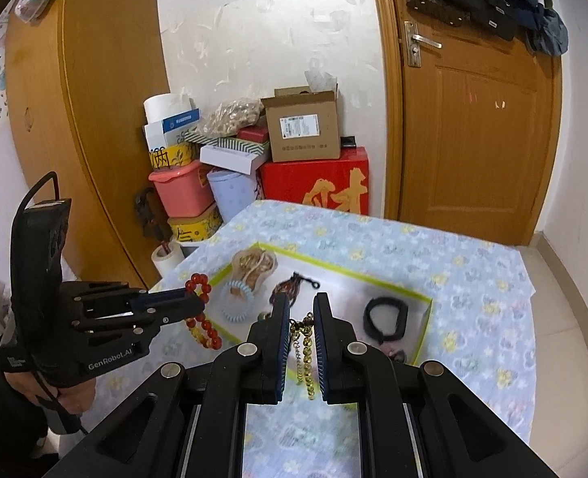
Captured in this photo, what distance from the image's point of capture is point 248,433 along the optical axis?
0.193 m

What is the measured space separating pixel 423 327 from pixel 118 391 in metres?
0.399

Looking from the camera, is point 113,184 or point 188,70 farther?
point 188,70

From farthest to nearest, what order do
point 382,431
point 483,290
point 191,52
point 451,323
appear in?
point 191,52
point 483,290
point 451,323
point 382,431

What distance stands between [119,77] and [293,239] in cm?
94.2

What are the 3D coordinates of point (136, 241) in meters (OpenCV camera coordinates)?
(-0.624, 0.009, 0.846)

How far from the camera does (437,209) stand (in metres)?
0.983

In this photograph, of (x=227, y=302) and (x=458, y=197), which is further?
(x=458, y=197)

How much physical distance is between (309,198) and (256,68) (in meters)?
0.583

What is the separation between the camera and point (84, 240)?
2.055 ft

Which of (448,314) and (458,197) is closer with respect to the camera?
(448,314)

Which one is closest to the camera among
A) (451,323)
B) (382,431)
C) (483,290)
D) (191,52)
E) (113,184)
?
(382,431)

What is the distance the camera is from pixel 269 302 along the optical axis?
0.334 m

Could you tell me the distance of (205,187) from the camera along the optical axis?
940mm

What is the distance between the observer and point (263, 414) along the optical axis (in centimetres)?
21.1

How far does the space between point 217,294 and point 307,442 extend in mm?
240

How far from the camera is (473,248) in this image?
0.356 metres

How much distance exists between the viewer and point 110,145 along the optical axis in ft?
2.230

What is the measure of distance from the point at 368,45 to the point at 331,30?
0.492ft

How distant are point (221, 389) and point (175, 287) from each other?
378mm

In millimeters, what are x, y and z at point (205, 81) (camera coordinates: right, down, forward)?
(-389, -686, 887)

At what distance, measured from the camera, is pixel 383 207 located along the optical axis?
3.546 feet

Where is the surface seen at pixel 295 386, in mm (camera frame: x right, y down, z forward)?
(1, 158, 235)
